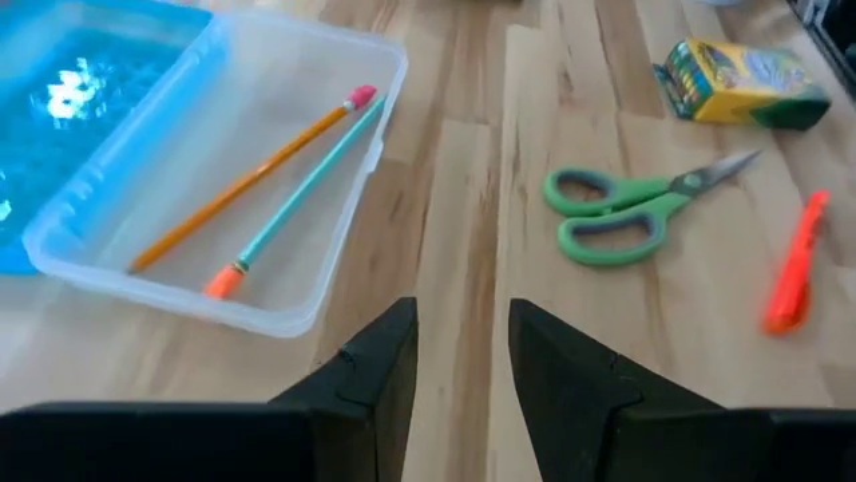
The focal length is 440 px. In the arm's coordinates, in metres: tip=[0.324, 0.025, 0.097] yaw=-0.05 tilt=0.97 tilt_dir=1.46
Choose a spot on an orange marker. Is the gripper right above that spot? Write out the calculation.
Orange marker: pixel (792, 296)
Where the gripper would land: (431, 427)
Gap right in the image ≈ 0.212 m
Gap up in the image ≈ 0.074 m
Image right, in the arm's axes = (cos(yaw), sin(yaw)) = (cos(-0.05), sin(-0.05)) = (0.999, -0.050)
Image up, in the arm's axes = (-sin(yaw), cos(yaw)) = (0.050, 0.999)
Move = gap right × image right + gap up × image up = 0.212 × (0.999, -0.050) + 0.074 × (0.050, 0.999) = (0.215, 0.063) m
Goal = tip + move = (0.324, 0.025) + (0.215, 0.063) = (0.539, 0.088) m
Length of the move = √(0.215² + 0.063²) = 0.224 m
Lined up (within 0.02 m)? 0.224 ≥ 0.02, so no
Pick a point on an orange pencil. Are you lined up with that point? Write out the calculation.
Orange pencil: pixel (361, 95)
Where the gripper would land: (431, 427)
Gap right in the image ≈ -0.052 m
Gap up in the image ≈ 0.214 m
Image right, in the arm's axes = (cos(yaw), sin(yaw)) = (cos(-0.05), sin(-0.05)) = (0.999, -0.050)
Image up, in the arm's axes = (-sin(yaw), cos(yaw)) = (0.050, 0.999)
Move = gap right × image right + gap up × image up = -0.052 × (0.999, -0.050) + 0.214 × (0.050, 0.999) = (-0.041, 0.216) m
Goal = tip + move = (0.324, 0.025) + (-0.041, 0.216) = (0.283, 0.241) m
Length of the move = √((-0.041)² + 0.216²) = 0.220 m
Lined up (within 0.02 m)? 0.220 ≥ 0.02, so no
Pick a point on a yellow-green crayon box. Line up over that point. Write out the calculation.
Yellow-green crayon box: pixel (732, 85)
Where the gripper would land: (431, 427)
Gap right in the image ≈ 0.230 m
Gap up in the image ≈ 0.246 m
Image right, in the arm's axes = (cos(yaw), sin(yaw)) = (cos(-0.05), sin(-0.05)) = (0.999, -0.050)
Image up, in the arm's axes = (-sin(yaw), cos(yaw)) = (0.050, 0.999)
Move = gap right × image right + gap up × image up = 0.230 × (0.999, -0.050) + 0.246 × (0.050, 0.999) = (0.242, 0.234) m
Goal = tip + move = (0.324, 0.025) + (0.242, 0.234) = (0.566, 0.259) m
Length of the move = √(0.242² + 0.234²) = 0.337 m
Lined up before moving (within 0.02 m)? 0.337 ≥ 0.02, so no
